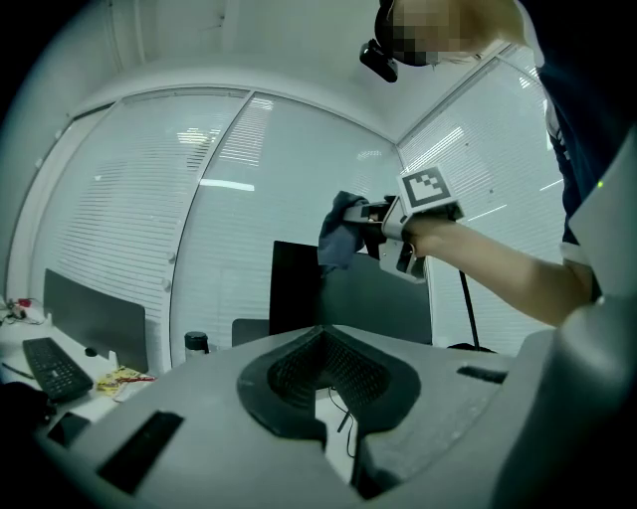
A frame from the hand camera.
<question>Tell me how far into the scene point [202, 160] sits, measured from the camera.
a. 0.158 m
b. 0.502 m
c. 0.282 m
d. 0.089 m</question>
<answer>b. 0.502 m</answer>
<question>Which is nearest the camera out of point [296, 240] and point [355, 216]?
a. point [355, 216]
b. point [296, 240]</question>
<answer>a. point [355, 216]</answer>
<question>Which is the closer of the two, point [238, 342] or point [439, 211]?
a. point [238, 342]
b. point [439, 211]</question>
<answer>b. point [439, 211]</answer>
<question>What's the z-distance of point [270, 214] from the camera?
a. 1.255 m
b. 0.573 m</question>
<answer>b. 0.573 m</answer>
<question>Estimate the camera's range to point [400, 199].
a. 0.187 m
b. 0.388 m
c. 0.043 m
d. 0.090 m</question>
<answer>a. 0.187 m</answer>
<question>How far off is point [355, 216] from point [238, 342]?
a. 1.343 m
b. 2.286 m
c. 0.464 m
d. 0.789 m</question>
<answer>c. 0.464 m</answer>
